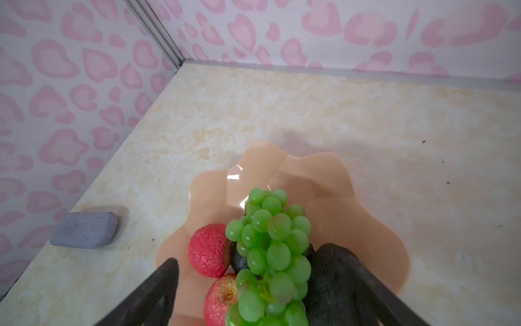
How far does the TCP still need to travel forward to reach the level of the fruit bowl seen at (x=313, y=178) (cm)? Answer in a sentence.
The fruit bowl seen at (x=313, y=178) lies ahead of the gripper tips, along the gripper axis, by 12.6cm.
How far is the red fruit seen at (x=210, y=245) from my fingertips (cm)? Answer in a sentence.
The red fruit seen at (x=210, y=245) is located 12.7cm from the end effector's fingertips.
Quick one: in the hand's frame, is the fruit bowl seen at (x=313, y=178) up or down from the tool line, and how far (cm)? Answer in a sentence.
The up/down move of the end effector in its own frame that lines it up with the fruit bowl seen at (x=313, y=178) is 2.7cm down.
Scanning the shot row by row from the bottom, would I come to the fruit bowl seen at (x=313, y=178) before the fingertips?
No.
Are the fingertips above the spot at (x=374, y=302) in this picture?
Yes.
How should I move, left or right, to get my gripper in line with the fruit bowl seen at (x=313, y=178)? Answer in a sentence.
From the hand's current position, the fruit bowl seen at (x=313, y=178) is to the right.
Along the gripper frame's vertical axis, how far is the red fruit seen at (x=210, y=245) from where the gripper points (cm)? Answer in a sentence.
The gripper's vertical error to the red fruit seen at (x=210, y=245), expressed in its own frame, is 8.2cm down.
